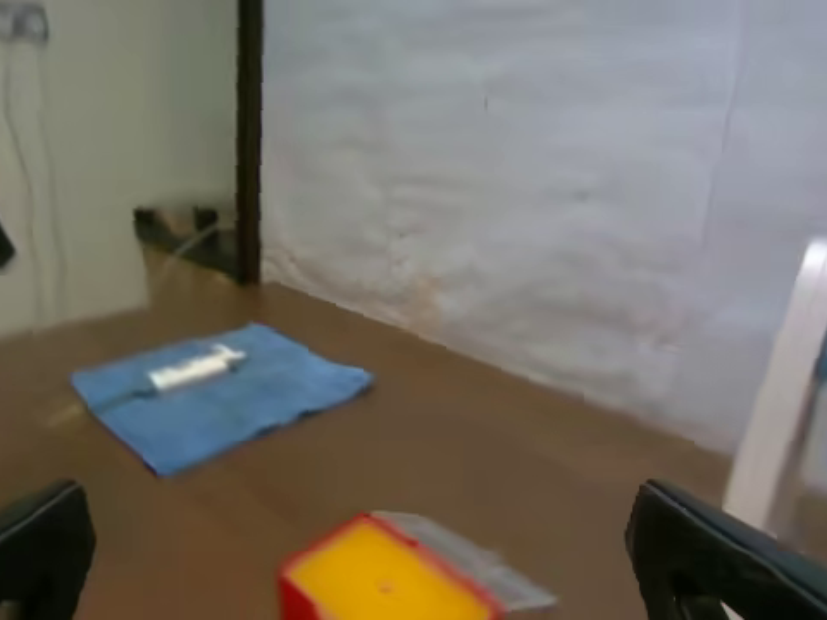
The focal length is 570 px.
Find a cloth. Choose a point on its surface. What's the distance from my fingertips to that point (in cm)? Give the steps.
Where the fingertips would meet: at (362, 488), depth ≈ 9.9 cm
Cloth: at (181, 424), depth ≈ 65.9 cm
Forward = object depth − fingertip depth = 65.9 − 9.9 = 56.0 cm
Right of the fingertips ≈ -20.9 cm
Down from the fingertips ≈ 9.8 cm
Straight-line distance = √(forward² + right² + down²) = √(56.0² + (-20.9)² + 9.8²) = 60.6 cm
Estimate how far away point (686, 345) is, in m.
0.626
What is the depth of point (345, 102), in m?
0.970
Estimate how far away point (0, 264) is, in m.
0.330
